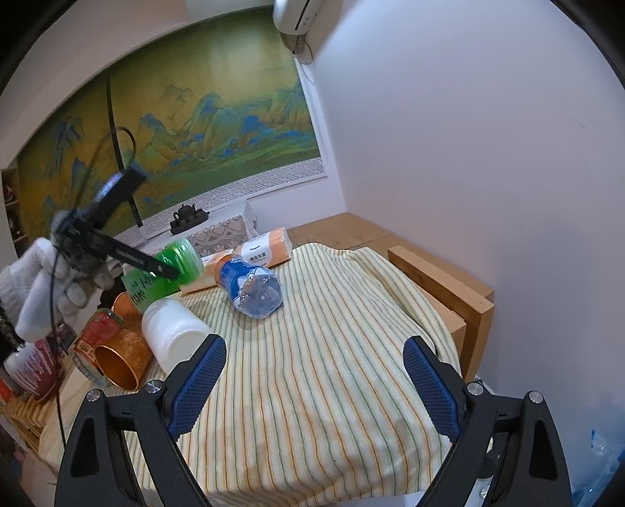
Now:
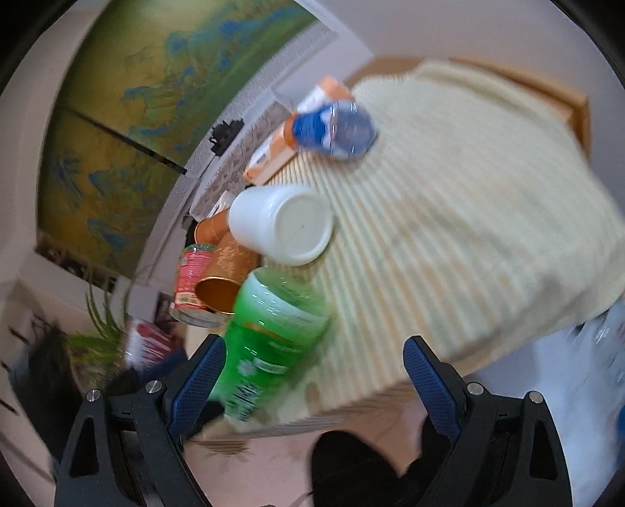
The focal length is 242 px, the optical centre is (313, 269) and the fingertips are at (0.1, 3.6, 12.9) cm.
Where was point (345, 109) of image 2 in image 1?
[263, 276]
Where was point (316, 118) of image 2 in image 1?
[236, 277]
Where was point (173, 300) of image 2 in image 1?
[75, 342]
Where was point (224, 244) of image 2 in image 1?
[132, 328]
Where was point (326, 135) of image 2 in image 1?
[238, 296]
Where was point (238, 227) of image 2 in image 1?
[146, 328]
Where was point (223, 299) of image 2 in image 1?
[113, 370]
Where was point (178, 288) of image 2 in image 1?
[83, 337]
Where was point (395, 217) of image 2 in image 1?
[259, 380]
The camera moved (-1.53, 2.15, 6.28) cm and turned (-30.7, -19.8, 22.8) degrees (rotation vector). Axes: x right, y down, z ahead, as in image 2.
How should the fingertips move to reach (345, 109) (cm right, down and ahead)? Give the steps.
In image 1: (263, 276)
Lens distortion: too large to triangulate
Depth by eye ≈ 19.9 cm
Right of the camera ≈ 3.2 cm
Down from the camera ≈ -16.0 cm
Offset = (right, down, depth) - fingertips = (3.2, -16.0, 19.9) - (0.1, 3.6, 12.9) = (3.1, -19.6, 7.0) cm
Between the fingers? no
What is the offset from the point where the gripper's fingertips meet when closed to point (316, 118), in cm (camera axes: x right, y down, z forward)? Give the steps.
In image 1: (236, 277)
Lens distortion: too large to triangulate
Depth by eye ≈ 21.5 cm
Right of the camera ≈ 0.3 cm
Down from the camera ≈ -15.7 cm
Offset = (right, down, depth) - fingertips = (0.3, -15.7, 21.5) - (0.1, 3.6, 12.9) = (0.2, -19.3, 8.6) cm
Between the fingers? no
